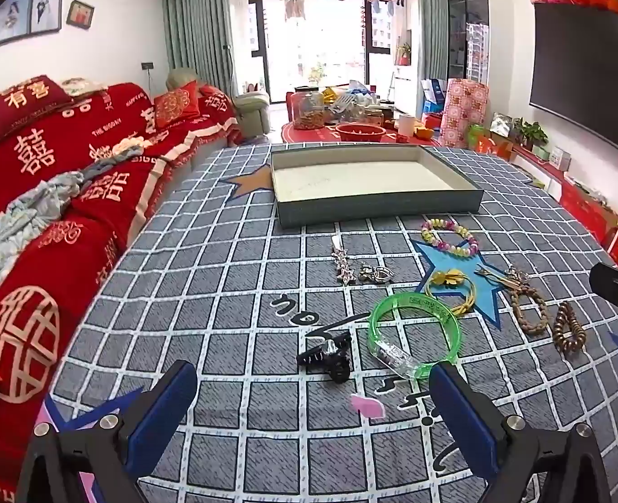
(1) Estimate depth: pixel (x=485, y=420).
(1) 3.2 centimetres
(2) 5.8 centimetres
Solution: 2
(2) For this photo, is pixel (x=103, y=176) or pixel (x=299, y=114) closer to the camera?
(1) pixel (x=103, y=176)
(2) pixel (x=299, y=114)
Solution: 1
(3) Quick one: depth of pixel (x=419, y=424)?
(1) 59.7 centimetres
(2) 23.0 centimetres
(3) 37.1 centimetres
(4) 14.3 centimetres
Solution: 4
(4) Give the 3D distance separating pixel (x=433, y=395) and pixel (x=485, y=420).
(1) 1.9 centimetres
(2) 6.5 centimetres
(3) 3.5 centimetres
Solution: 3
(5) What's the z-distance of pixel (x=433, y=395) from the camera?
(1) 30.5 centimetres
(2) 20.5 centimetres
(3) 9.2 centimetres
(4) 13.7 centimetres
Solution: 3
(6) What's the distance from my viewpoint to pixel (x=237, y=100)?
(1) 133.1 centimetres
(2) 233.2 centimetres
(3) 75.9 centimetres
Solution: 2
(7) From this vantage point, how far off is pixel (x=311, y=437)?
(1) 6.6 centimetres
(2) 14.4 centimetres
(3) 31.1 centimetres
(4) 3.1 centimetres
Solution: 2
